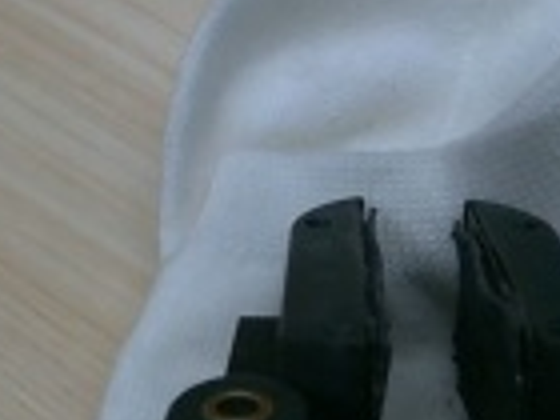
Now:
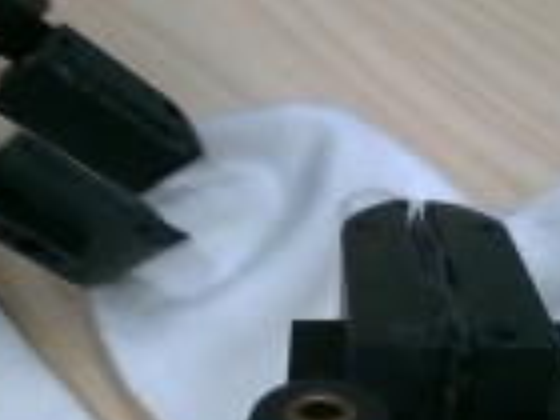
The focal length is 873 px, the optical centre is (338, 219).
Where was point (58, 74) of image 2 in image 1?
moved
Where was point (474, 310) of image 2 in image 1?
on the gripper
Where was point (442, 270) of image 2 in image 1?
on the gripper
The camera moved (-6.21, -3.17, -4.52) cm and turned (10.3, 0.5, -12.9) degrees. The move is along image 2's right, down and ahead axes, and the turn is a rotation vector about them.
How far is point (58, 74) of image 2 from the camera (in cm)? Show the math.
Same point in image 1: it moved, so can't triangulate
Depth by eye ≈ 16.9 cm
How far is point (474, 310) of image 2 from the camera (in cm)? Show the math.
Same point in image 1: it moves with the camera, so can't triangulate
Depth by eye ≈ 7.5 cm
